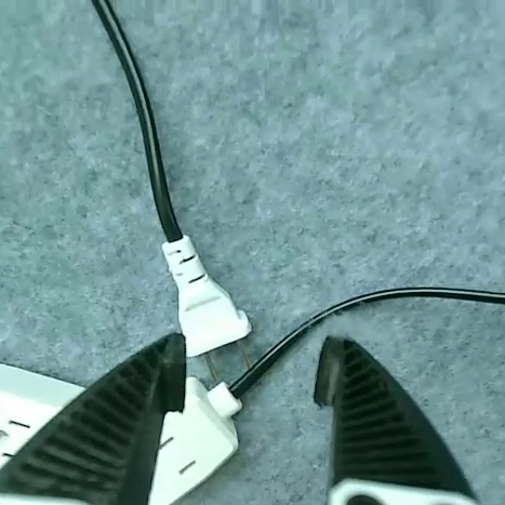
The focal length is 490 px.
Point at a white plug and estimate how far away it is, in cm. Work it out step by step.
Position in the image: (211, 321)
Edges: (182, 237), (221, 346)
Apparent span = sqrt((221 - 182)**2 + (346 - 237)**2) = 116 px
Real span ~ 4.0 cm
Depth = focal length * real span / apparent span = 490 * 4.0 / 116 = 16.9 cm
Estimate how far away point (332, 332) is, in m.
0.18
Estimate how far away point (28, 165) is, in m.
0.16
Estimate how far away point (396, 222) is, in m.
0.17
